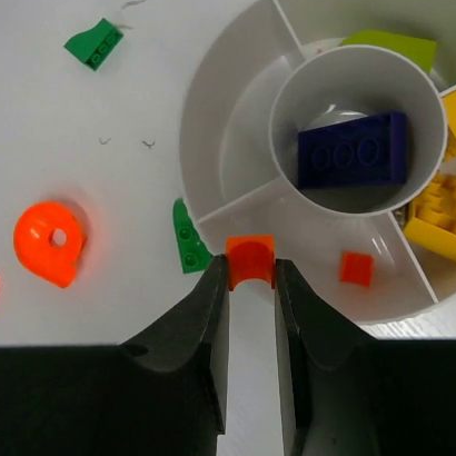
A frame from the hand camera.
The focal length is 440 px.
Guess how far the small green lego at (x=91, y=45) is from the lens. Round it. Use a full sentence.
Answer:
The distance between the lens and the small green lego at (x=91, y=45) is 28 cm.
